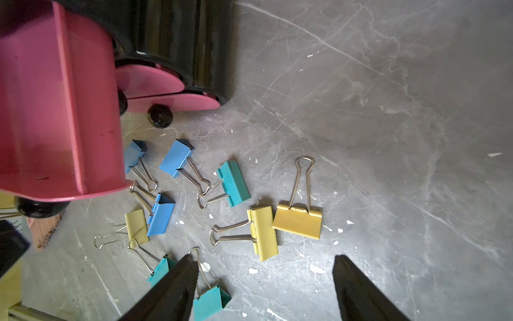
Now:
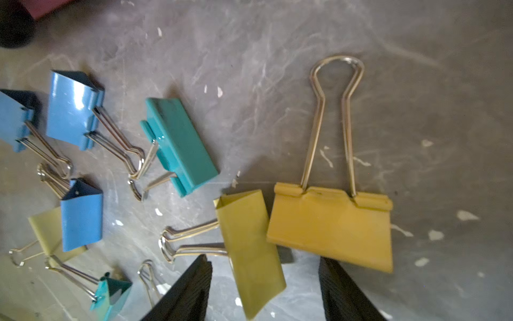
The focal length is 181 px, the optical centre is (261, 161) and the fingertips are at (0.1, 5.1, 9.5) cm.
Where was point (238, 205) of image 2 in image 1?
[261, 211]
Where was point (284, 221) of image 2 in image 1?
[280, 219]
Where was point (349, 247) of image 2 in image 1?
[304, 230]
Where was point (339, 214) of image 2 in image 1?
[302, 218]
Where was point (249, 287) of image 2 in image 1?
[263, 248]
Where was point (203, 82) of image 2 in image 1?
[249, 155]
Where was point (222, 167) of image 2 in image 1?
[252, 194]
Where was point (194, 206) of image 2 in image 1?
[234, 214]
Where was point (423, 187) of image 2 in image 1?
[334, 210]
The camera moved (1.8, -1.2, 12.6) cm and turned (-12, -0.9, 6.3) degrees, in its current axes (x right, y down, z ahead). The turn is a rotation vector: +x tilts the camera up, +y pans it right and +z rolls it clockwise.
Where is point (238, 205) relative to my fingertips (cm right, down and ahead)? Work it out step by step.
In image 1: (261, 211)
Lens distortion: small, but non-square pixels can throw off triangulation
Depth: about 8.9 cm
Right of the camera: about -1.1 cm
Down from the camera: about 2.0 cm
From the fingertips = (right, down, depth) - fingertips = (-1.1, 2.0, 8.9) - (0.1, 5.1, 9.5) = (-1.2, -3.1, -0.6) cm
Is that point where the fingertips would close? no
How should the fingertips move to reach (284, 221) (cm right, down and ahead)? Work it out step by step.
In image 1: (280, 219)
Lens distortion: small, but non-square pixels can throw off triangulation
Depth: about 8.6 cm
Right of the camera: about 1.1 cm
Down from the camera: about 2.7 cm
From the fingertips = (right, down, depth) - fingertips = (1.1, 2.7, 8.6) - (0.1, 5.1, 9.5) = (1.0, -2.4, -0.9) cm
Is that point where the fingertips would close? no
